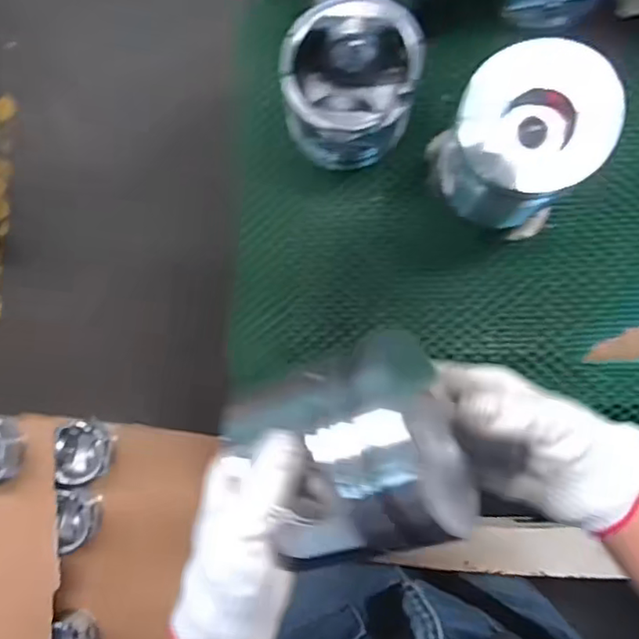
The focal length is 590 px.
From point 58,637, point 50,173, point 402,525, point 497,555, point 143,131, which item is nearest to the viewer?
point 402,525

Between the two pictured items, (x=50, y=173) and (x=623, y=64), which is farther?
(x=50, y=173)

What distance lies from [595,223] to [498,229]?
0.09 metres

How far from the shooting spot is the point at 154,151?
206.4cm

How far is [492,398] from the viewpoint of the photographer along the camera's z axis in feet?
1.04

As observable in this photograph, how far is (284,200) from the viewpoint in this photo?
2.014ft

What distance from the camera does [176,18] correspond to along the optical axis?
196.9cm

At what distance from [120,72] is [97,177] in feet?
1.05

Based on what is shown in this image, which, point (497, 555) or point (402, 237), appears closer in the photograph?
point (402, 237)

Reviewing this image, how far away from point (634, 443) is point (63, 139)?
1.87 meters

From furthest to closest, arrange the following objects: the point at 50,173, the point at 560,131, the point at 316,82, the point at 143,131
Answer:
the point at 143,131, the point at 50,173, the point at 316,82, the point at 560,131

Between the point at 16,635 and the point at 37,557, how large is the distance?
163 millimetres

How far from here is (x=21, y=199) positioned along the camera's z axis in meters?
1.75

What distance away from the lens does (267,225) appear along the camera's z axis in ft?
2.00

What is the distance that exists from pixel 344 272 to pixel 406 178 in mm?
104

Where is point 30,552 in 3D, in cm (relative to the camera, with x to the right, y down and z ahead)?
(-60.0, 48.3, 110.2)

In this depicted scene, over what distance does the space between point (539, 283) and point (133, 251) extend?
5.736 ft

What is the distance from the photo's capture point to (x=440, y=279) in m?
0.60

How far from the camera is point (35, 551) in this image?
1111 mm

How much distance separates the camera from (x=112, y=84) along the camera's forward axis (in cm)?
189.4

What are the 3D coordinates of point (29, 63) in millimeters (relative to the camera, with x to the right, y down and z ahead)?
(-821, -710, 1670)

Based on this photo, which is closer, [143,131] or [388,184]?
[388,184]

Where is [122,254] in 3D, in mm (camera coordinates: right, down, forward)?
(-708, -228, 2075)
